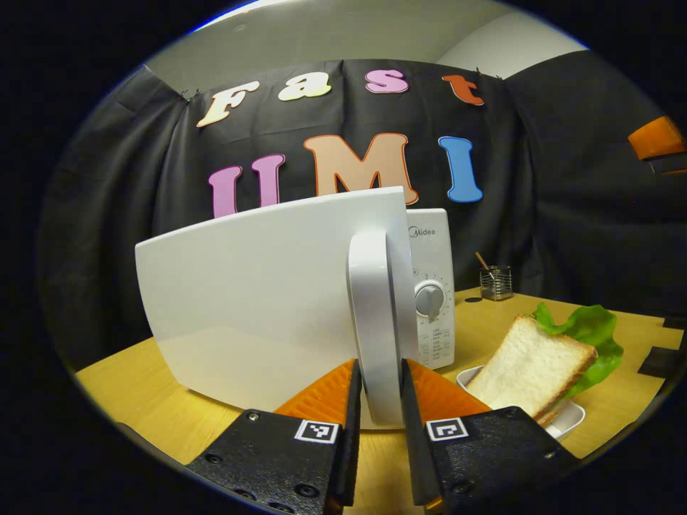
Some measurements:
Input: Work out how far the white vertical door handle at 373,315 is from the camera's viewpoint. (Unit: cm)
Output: about 10.1 centimeters
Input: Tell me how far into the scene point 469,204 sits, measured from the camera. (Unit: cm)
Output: about 70.2 centimeters
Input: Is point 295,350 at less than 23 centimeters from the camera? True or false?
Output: true
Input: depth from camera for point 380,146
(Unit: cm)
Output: about 67.3 centimeters
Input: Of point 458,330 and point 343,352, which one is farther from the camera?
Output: point 458,330
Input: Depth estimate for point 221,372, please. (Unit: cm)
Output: about 15.9 centimeters
